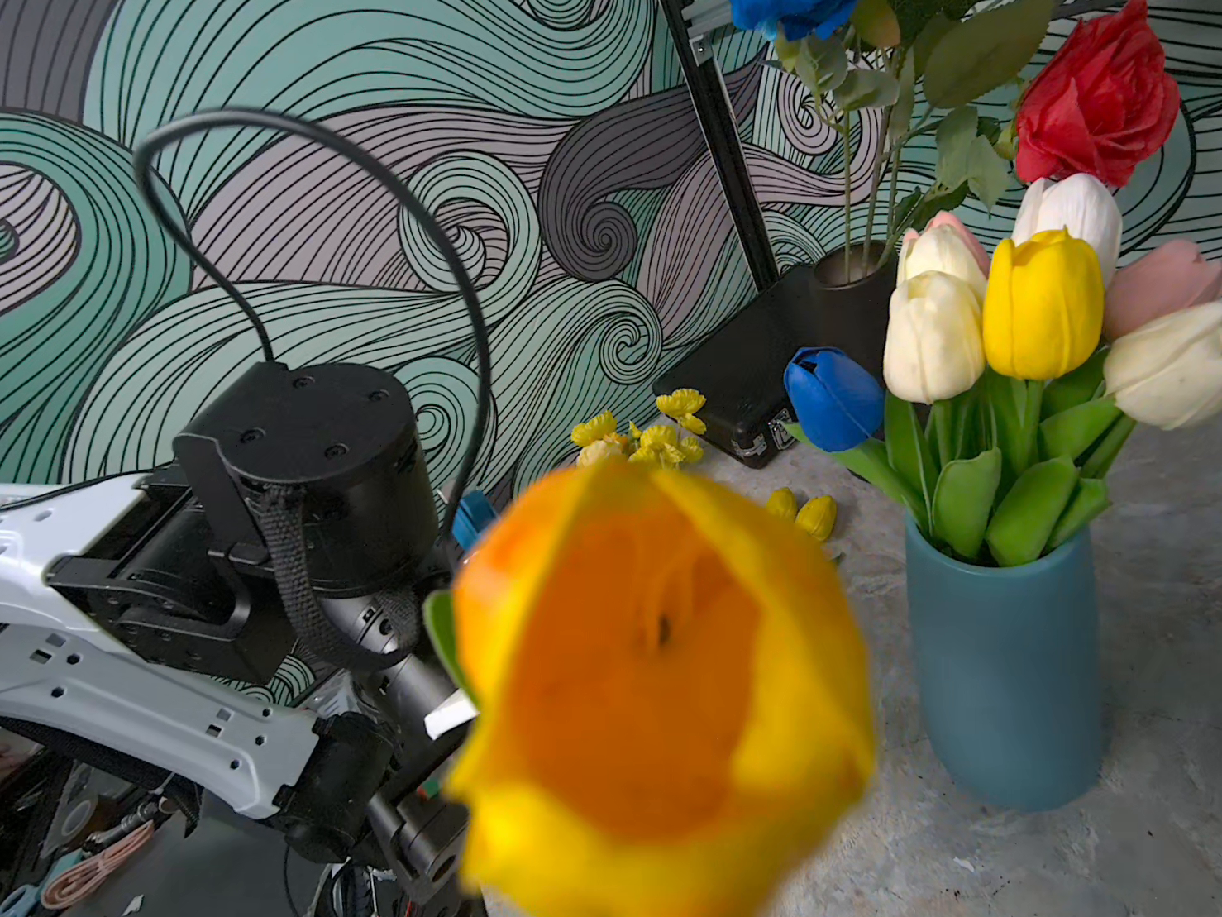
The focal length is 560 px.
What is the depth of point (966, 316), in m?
0.192
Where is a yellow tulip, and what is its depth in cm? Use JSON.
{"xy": [1045, 279], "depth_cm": 17.4}
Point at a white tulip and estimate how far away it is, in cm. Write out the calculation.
Position in the image: (1194, 361)
Edges: (1172, 313), (1221, 410)
Apparent size = sqrt((1221 - 1172)**2 + (410 - 313)**2) = 109 px
Actual size ~ 3.1 cm
Depth = focal length * actual size / apparent size = 560 * 3.1 / 109 = 15.9 cm
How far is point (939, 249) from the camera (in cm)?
20.8
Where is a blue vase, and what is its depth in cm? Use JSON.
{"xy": [1001, 626], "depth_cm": 25.2}
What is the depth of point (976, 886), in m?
0.335
